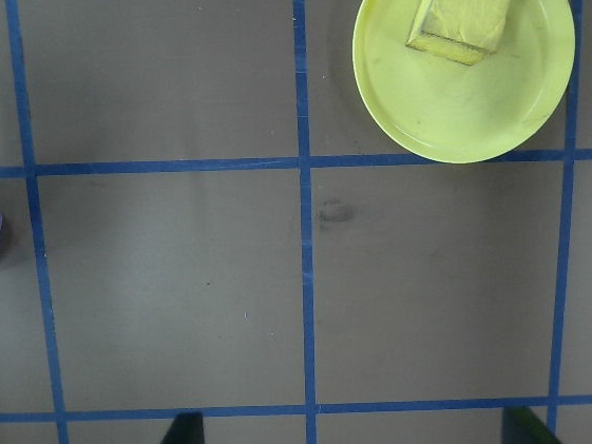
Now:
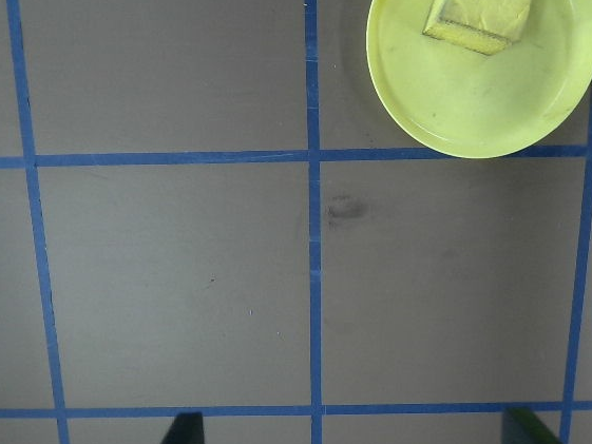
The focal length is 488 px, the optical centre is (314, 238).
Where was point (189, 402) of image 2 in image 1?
[187, 403]
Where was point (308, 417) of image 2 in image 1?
[303, 416]
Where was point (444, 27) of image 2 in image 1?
[426, 40]
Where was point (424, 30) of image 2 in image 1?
[407, 42]
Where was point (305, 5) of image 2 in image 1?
[294, 20]
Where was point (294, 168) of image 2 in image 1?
[286, 174]
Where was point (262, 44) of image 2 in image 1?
[253, 57]
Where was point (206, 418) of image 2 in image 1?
[205, 418]
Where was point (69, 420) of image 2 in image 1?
[68, 423]
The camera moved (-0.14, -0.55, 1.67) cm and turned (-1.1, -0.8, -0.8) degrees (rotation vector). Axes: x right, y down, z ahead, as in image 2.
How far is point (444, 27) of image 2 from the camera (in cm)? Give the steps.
Match in image 1: (426, 40)
Lens distortion: small
With the camera's turn undone = (426, 40) rotated by (1.1, 0.8, 0.8) degrees = (437, 30)
Shift in x = 437 - 444 = -7 px, too small to triangulate
Depth ~ 35.7 cm
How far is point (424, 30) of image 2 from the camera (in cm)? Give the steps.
Match in image 1: (407, 42)
Lens distortion: small
With the camera's turn undone = (407, 42) rotated by (1.1, 0.8, 0.8) degrees = (418, 32)
Shift in x = 418 - 424 = -6 px, too small to triangulate
Depth ~ 38.8 cm
